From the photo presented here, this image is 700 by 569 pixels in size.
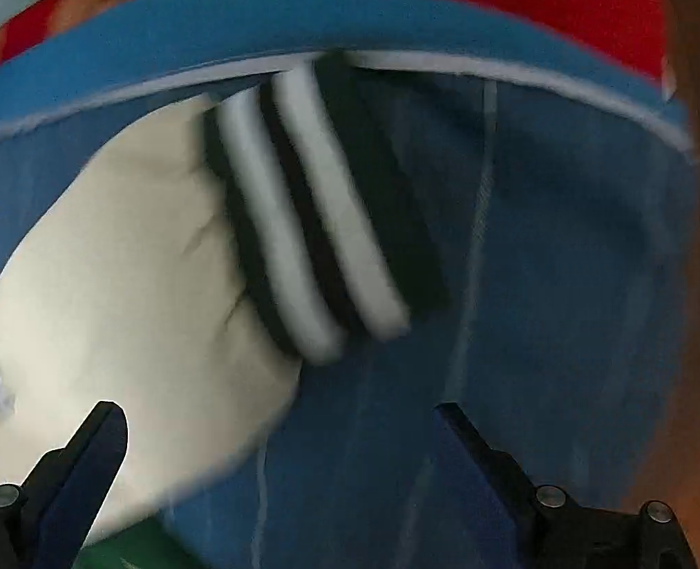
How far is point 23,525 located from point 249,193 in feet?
0.389

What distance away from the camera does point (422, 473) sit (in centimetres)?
15.3

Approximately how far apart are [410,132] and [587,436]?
0.127m

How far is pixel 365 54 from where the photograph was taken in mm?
137

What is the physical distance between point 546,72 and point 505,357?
9.8cm

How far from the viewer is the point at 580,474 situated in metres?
0.135

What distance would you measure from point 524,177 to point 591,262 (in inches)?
1.39

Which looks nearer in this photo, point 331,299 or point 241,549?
point 331,299

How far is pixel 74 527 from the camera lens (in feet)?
0.201

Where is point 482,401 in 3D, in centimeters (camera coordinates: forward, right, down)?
(14.1, 4.8, 4.0)

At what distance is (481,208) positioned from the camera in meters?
0.135

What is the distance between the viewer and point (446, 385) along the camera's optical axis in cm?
14.5

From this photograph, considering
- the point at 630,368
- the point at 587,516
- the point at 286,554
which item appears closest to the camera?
the point at 587,516

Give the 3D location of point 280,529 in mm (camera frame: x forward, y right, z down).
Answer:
(176, -29, 117)

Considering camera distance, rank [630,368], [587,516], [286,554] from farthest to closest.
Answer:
[286,554]
[630,368]
[587,516]

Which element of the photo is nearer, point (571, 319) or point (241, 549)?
point (571, 319)

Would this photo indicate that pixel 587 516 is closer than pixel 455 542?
Yes

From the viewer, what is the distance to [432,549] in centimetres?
15.7

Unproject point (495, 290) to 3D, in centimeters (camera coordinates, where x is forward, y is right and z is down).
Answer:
(13.6, 4.9, 0.2)

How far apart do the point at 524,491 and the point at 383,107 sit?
0.125 metres

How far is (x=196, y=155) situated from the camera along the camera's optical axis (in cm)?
14.5

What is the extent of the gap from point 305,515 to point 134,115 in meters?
0.205

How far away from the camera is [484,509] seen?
7.6 centimetres
